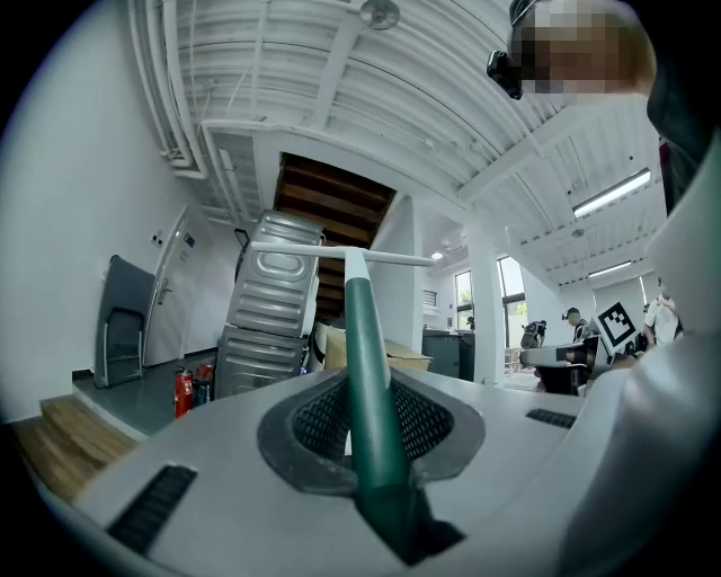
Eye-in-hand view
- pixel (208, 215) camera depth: 2.0 m.
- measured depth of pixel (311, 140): 1.1 m.
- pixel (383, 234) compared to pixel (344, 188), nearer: Pixel (344, 188).
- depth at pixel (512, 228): 2.2 m.
